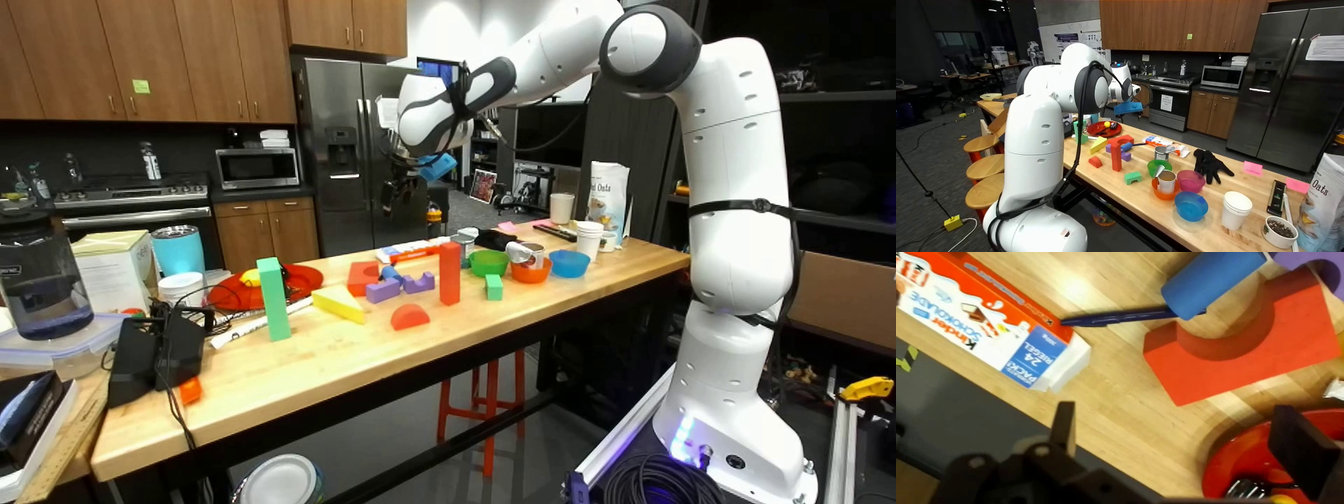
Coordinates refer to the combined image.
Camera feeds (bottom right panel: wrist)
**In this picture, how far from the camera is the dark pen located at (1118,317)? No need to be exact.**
about 34 centimetres

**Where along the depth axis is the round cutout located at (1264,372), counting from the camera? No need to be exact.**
about 32 centimetres

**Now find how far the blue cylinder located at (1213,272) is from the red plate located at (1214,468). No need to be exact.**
about 25 centimetres

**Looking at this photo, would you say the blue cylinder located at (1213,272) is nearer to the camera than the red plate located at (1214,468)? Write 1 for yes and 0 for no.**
1

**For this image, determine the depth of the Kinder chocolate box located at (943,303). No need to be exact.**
about 32 centimetres

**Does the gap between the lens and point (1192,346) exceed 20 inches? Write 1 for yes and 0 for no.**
0

